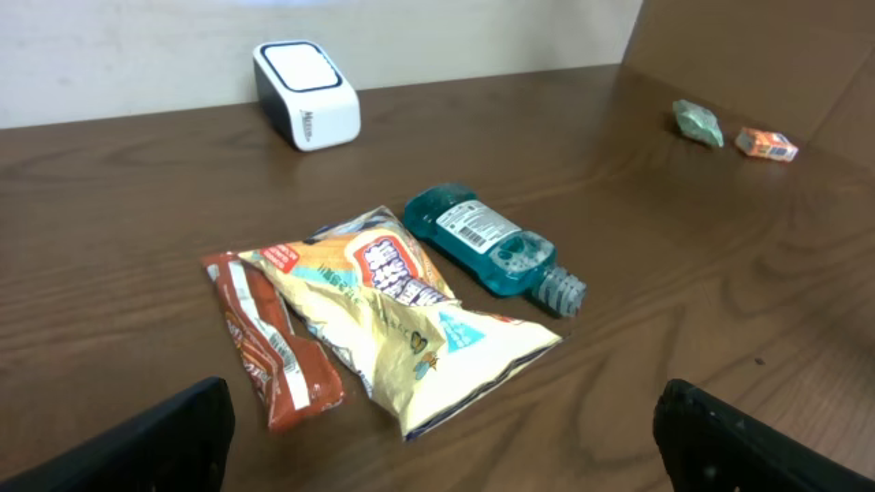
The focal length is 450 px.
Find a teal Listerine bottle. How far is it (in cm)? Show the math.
Location: (506, 253)
Edges: (416, 198), (579, 305)
Span in pixels = sqrt((579 - 416)^2 + (305 - 198)^2) = 195 px
Physical span: about 17.1 cm
Depth = focal length * physical span / span in pixels = 450 * 17.1 / 195 = 39.5 cm
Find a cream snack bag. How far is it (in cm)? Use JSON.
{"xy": [432, 353], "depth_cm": 24.4}
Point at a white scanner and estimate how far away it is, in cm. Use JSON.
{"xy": [308, 97], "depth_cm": 49.2}
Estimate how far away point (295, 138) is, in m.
0.50
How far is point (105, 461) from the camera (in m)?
0.07
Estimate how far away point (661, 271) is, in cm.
43.9
